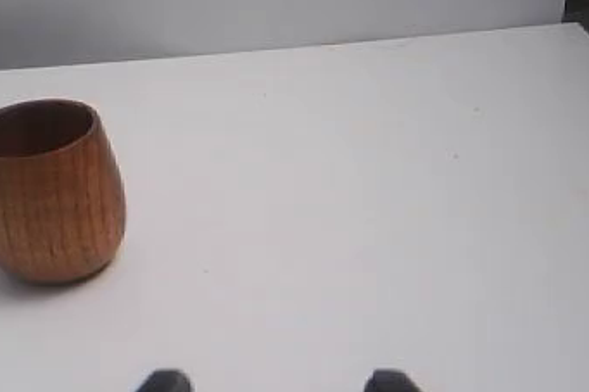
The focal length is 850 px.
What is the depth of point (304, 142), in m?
0.558
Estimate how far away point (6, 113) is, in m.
0.435
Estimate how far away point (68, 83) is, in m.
0.653
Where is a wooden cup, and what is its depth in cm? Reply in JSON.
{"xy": [45, 190], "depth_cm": 39.7}
